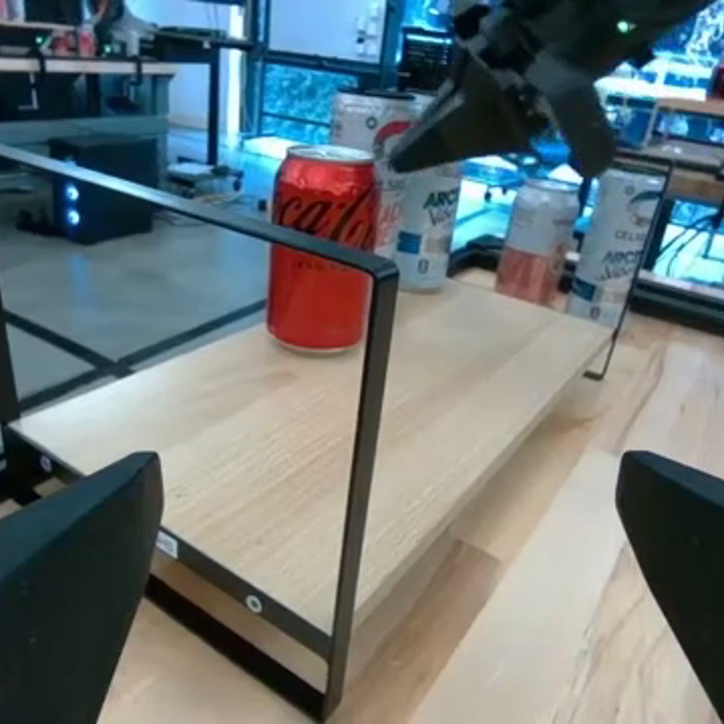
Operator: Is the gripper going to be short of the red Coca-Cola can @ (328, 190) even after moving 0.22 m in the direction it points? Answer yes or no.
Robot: yes
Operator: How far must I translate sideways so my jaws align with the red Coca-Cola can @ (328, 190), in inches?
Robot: left: 0.5 in
